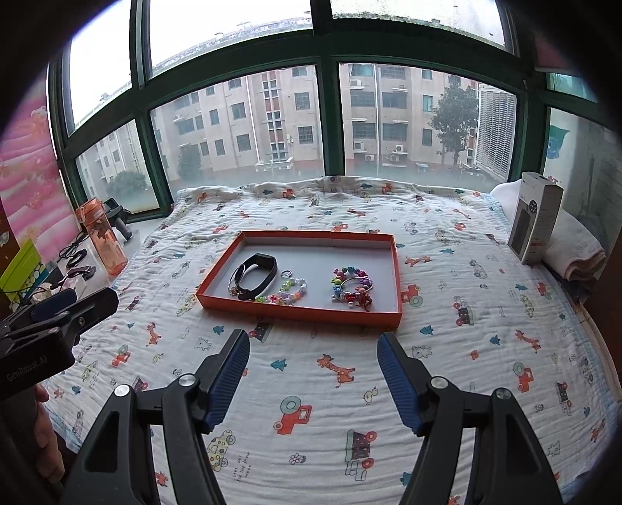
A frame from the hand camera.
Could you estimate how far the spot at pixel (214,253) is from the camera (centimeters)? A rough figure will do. about 48 cm
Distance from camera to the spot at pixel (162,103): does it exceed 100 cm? no
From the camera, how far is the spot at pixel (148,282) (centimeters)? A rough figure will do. about 42 cm
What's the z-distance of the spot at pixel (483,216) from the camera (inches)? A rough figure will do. about 20 in
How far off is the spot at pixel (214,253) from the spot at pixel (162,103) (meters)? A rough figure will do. about 0.57 m
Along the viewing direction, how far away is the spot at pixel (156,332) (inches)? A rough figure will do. about 12 in
